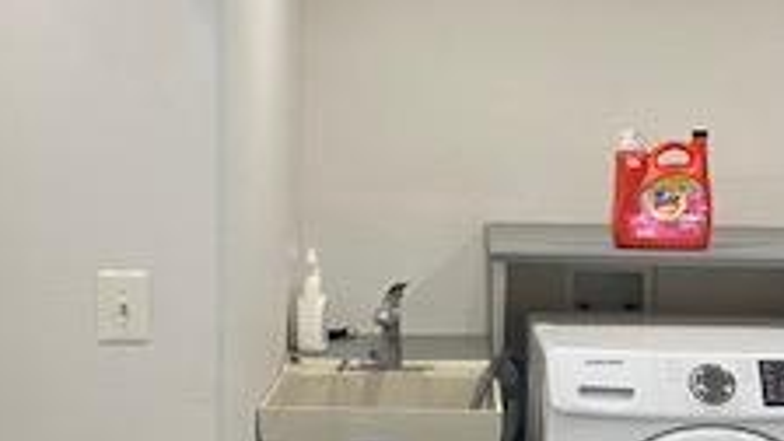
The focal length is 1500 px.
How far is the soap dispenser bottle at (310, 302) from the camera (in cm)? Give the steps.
Edge pixels: (311, 247), (311, 357)
True size ≈ 27.8 cm
Size in pixels = 357 − 247 = 110 px
Depth = focal length × true size / size in pixels = 1500 × 27.8 / 110 = 379.1 cm
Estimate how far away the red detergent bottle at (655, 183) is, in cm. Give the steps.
Edge pixels: (695, 130), (694, 252)
True size ≈ 29.3 cm
Size in pixels = √((695 − 694)² + (252 − 130)²) = 122 px
Depth = focal length × true size / size in pixels = 1500 × 29.3 / 122 = 360.2 cm
